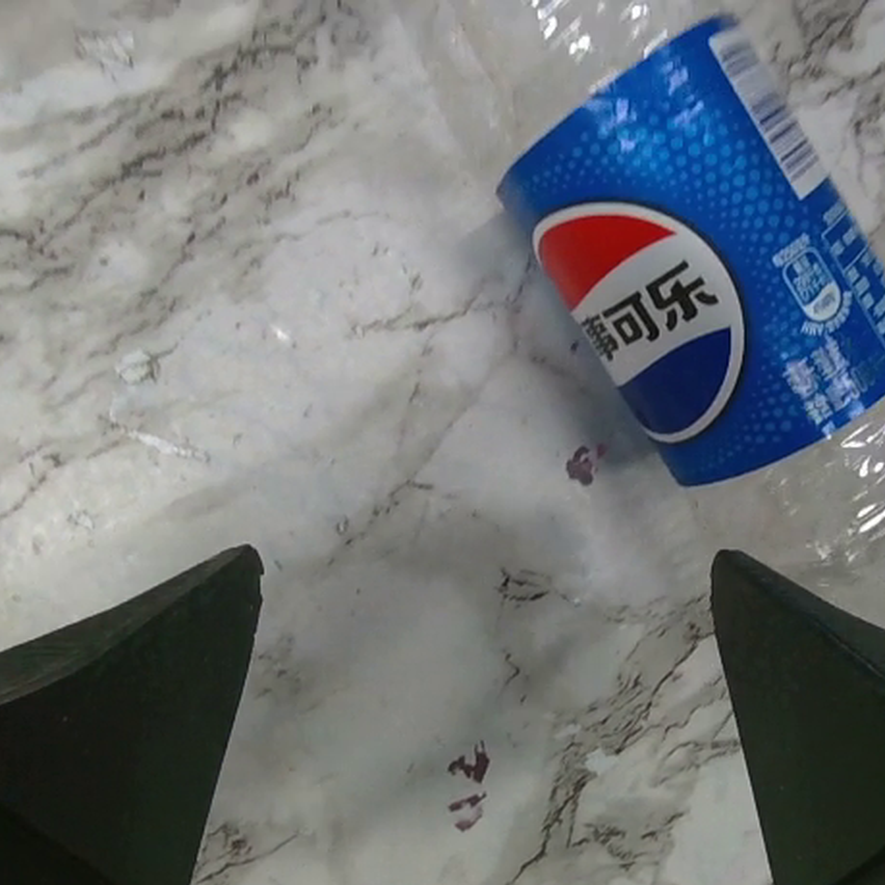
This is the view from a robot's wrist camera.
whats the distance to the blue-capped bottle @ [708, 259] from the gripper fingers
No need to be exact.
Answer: Around 3in, I'd say.
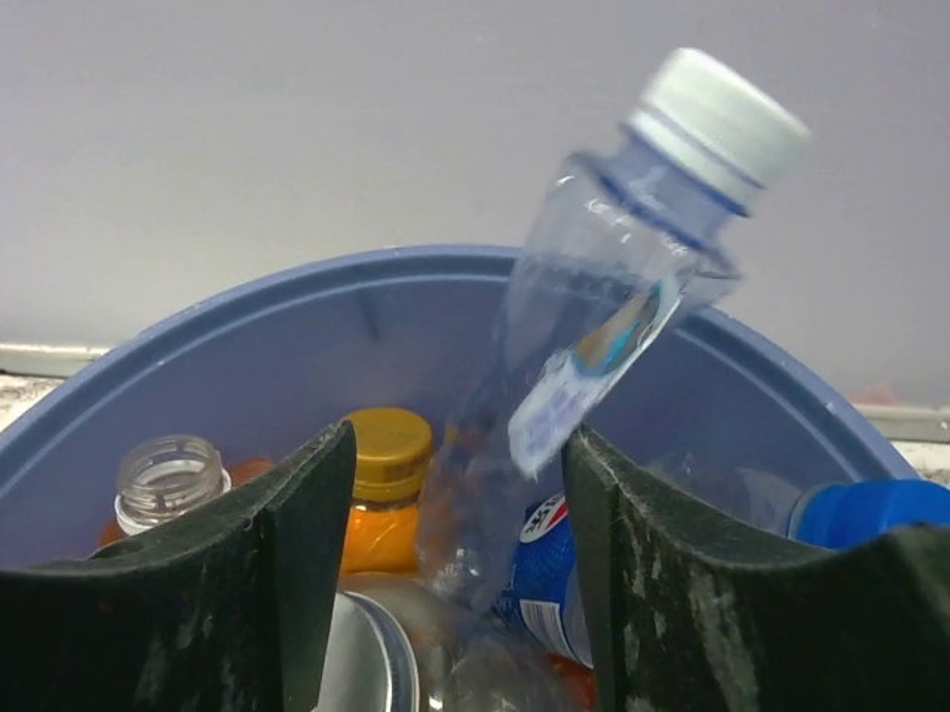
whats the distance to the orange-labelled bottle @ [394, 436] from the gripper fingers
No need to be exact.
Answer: Around 3in, I'd say.
